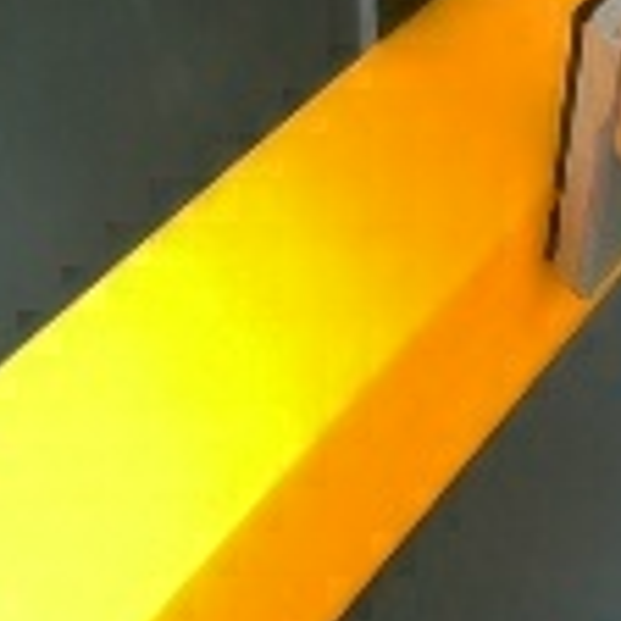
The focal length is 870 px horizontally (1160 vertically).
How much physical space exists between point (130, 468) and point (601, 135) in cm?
7.4

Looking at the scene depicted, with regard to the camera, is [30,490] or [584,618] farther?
[584,618]

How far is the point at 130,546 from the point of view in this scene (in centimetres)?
11.5

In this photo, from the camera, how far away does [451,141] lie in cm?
14.4

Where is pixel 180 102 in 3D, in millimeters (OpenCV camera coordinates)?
(-43, -53, 306)

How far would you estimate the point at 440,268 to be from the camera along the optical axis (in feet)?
0.432

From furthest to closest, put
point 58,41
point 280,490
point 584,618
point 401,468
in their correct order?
point 584,618
point 58,41
point 401,468
point 280,490

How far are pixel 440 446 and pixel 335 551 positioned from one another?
0.079 feet

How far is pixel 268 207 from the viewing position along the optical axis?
141 millimetres

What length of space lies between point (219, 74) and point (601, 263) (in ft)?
0.647

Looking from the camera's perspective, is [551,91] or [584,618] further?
[584,618]

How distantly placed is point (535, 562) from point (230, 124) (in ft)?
0.563

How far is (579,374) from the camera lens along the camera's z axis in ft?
1.223

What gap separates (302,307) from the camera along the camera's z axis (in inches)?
5.15

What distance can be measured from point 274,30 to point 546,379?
16.2 cm

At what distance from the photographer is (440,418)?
144 mm

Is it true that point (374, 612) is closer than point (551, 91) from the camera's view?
No

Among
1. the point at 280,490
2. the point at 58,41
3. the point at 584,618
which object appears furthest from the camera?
the point at 584,618

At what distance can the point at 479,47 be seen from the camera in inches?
6.11

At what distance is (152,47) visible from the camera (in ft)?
0.987

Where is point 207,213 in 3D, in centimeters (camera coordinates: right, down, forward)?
(-1.6, -1.2, 14.1)

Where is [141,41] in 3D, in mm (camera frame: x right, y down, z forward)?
(-55, -67, 299)

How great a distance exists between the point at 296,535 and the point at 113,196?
188 mm
